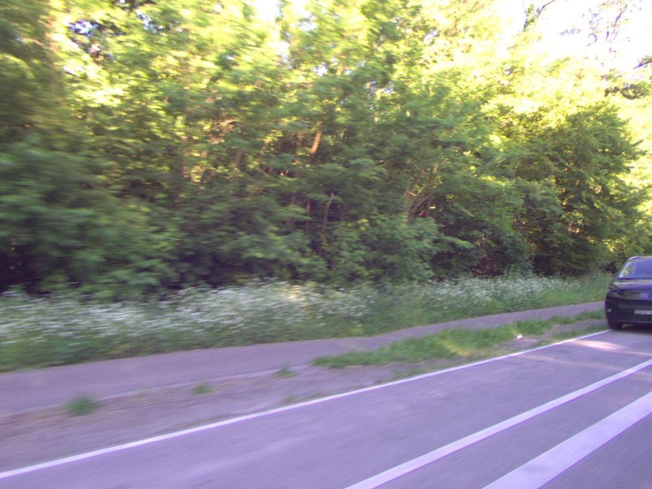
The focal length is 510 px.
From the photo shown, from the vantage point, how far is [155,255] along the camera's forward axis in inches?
451

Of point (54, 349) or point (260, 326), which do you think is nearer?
point (54, 349)

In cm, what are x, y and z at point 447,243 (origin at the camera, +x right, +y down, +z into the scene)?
(468, -3, 2092)

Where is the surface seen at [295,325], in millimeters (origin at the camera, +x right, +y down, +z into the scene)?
(-699, 1743, 11328)

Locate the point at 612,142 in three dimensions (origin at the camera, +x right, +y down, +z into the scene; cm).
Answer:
(1414, -486, 2791)

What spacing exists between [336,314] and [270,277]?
7.41 ft

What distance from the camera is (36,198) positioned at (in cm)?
790

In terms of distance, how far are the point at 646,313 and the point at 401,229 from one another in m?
6.21

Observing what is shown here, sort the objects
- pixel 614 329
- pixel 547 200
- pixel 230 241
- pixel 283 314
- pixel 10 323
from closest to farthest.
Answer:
pixel 10 323 → pixel 283 314 → pixel 230 241 → pixel 614 329 → pixel 547 200

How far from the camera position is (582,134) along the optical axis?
1104 inches

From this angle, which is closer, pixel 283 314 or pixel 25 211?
pixel 25 211

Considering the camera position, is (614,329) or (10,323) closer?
(10,323)

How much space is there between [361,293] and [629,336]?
5.88 metres

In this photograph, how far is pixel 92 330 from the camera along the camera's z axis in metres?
8.12

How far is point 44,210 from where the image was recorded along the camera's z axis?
756 centimetres

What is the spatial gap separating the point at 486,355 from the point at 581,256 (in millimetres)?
22654

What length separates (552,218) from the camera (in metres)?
30.0

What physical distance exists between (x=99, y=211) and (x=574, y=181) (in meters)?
24.7

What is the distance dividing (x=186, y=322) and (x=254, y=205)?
4.70m

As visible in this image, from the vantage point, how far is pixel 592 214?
26.1 m

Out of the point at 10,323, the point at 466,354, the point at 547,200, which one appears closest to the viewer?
the point at 10,323

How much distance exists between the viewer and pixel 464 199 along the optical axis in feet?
70.0

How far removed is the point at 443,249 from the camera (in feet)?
70.2
